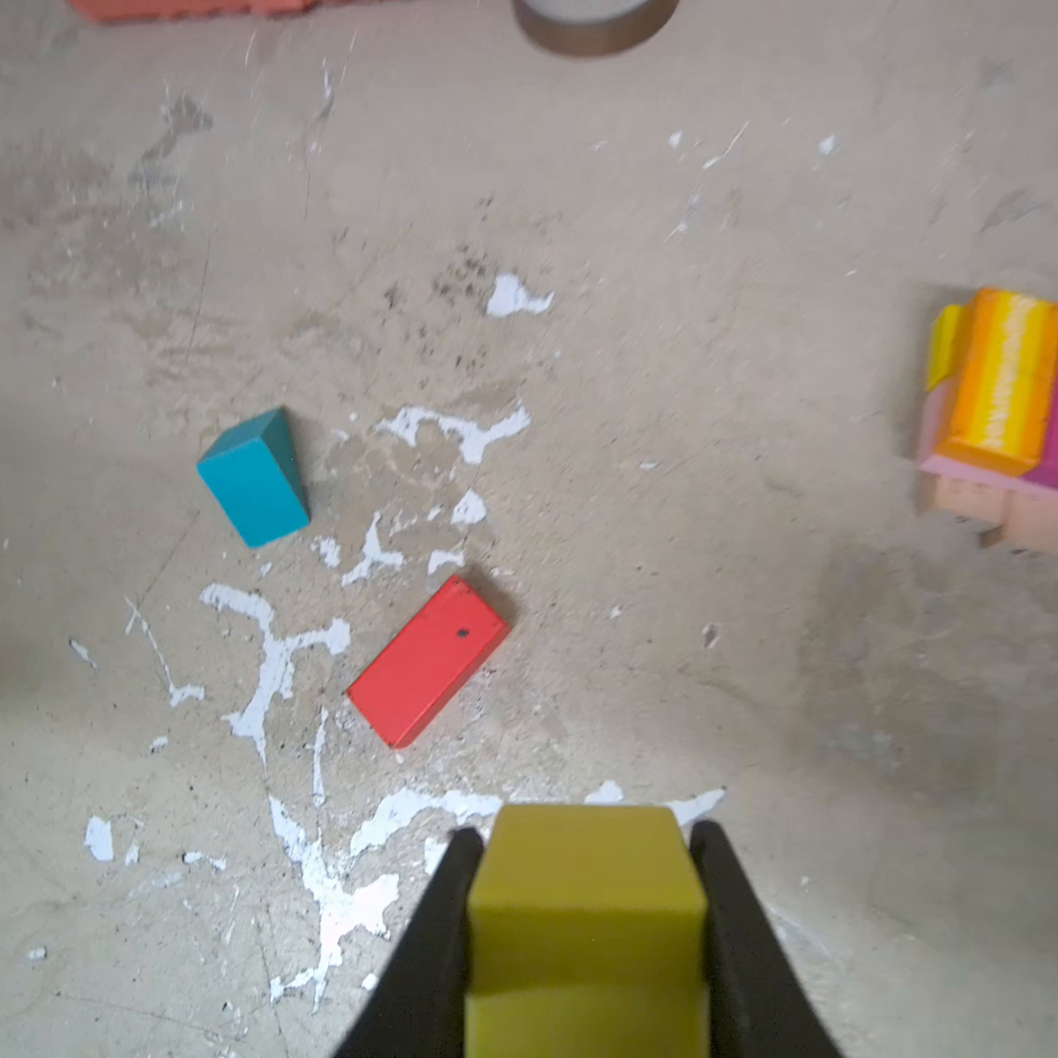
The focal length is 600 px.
Quick question, how long is the red block near (430,659) in inches? Answer in a sentence.
That's around 2.3 inches.

open gripper how much for the red block near (430,659) in inches? Tell me briefly.
Maybe 1.2 inches.

How long would the yellow block near (1001,406) be if I held it up to a ruler in inches? Answer in a sentence.
I'd guess 2.3 inches.

Tell me the distance between the camera and the yellow block near (1001,406). [inches] Answer in a sentence.
It's about 7.8 inches away.

